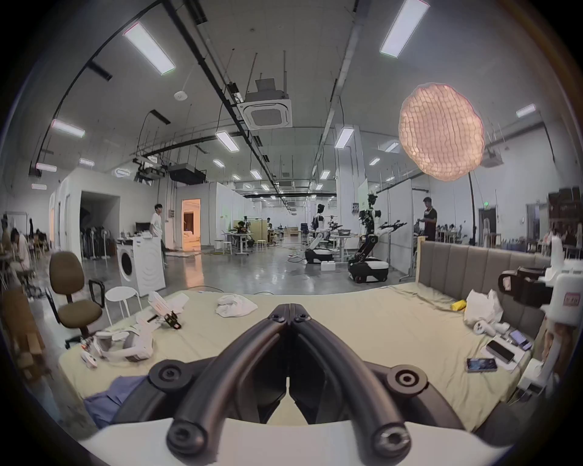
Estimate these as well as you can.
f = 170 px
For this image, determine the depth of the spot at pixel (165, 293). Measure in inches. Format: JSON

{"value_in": 82.2}

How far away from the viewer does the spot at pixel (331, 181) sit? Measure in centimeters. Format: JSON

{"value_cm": 773.6}

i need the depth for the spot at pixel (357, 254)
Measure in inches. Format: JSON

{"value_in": 113.2}

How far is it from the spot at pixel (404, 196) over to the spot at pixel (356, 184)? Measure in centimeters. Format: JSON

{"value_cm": 357.5}

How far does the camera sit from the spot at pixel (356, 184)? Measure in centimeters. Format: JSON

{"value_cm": 605.2}

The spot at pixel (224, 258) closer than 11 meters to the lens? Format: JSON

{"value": true}

